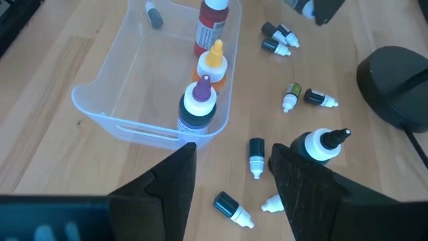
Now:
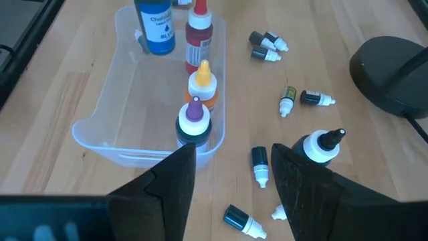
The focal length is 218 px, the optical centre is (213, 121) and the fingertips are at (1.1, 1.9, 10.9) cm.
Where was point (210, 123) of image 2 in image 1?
[215, 106]
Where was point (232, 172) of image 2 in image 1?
[227, 159]
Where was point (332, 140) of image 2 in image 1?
[335, 139]
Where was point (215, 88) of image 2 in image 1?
[225, 71]
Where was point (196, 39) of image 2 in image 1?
[210, 20]
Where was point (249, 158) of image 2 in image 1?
[246, 148]
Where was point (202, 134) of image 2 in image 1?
[206, 116]
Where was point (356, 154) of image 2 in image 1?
[351, 158]
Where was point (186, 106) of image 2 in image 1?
[194, 85]
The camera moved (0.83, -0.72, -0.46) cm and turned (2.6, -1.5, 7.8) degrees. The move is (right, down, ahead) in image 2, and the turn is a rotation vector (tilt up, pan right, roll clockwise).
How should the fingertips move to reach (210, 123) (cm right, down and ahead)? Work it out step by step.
Same point in image 1: (215, 106)
Lens distortion: small
Without the rotation = (215, 106) rotated by (-2.6, 1.5, -7.8) degrees = (219, 115)
Disparity in x = 219 - 210 = 9 px, too small to triangulate
Depth by eye ≈ 20.2 cm
Right of the camera = (x - centre x) × depth / focal length = (210 - 213) × 20.2 / 218 = -0.3 cm
Down from the camera = (y - centre y) × depth / focal length = (123 - 121) × 20.2 / 218 = 0.2 cm
Offset = (right, down, depth) - fingertips = (-0.3, 0.2, 20.2) - (1.1, 1.9, 10.9) = (-1.4, -1.7, 9.3) cm
Would closing now pinch that exact spot? no
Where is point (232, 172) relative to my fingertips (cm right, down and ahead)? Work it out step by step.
Same point in image 1: (227, 159)
Lens distortion: small
Without the rotation = (227, 159) rotated by (-2.6, 1.5, -7.8) degrees = (239, 167)
Disparity in x = 239 - 232 = 7 px, too small to triangulate
Depth by eye ≈ 26.8 cm
Right of the camera = (x - centre x) × depth / focal length = (232 - 213) × 26.8 / 218 = 2.3 cm
Down from the camera = (y - centre y) × depth / focal length = (172 - 121) × 26.8 / 218 = 6.3 cm
Offset = (right, down, depth) - fingertips = (2.3, 6.3, 26.8) - (1.1, 1.9, 10.9) = (1.2, 4.4, 15.9) cm
Would closing now pinch that exact spot? no
